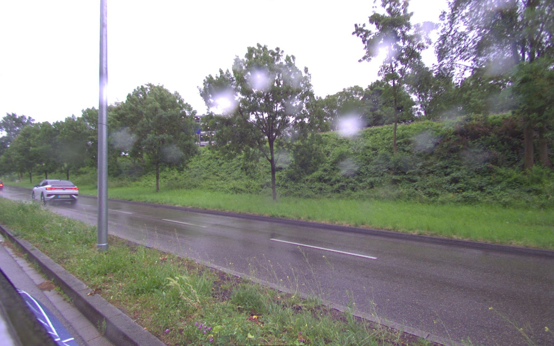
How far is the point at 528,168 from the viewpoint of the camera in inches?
566

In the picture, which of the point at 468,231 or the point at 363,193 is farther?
the point at 363,193

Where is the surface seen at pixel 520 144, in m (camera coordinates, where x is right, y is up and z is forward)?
(13.85, 1.47, 16.11)

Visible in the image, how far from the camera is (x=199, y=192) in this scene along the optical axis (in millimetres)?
24533

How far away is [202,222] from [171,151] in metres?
10.9

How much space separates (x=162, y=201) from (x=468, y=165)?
1862cm

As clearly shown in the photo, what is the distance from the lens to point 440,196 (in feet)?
47.3

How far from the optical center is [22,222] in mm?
8108

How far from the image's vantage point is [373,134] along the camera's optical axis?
24989 millimetres

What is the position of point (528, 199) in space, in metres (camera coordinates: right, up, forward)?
(10.85, -1.12, 12.21)

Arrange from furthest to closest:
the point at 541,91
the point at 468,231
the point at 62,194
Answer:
the point at 62,194 → the point at 541,91 → the point at 468,231

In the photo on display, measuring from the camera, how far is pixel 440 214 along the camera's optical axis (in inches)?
422

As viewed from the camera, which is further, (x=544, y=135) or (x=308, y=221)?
(x=544, y=135)

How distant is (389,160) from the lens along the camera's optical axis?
2006cm

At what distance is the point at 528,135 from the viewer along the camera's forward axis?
14.4m

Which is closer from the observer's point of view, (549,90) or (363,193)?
(549,90)

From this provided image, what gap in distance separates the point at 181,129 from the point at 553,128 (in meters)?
26.5

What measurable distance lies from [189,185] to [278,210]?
61.6ft

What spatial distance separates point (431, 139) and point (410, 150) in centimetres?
173

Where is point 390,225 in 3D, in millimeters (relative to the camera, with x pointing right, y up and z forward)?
(3802, -1667, 9268)

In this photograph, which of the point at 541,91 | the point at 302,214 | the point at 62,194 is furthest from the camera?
the point at 62,194

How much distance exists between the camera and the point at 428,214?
36.3 feet

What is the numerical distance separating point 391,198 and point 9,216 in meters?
15.8
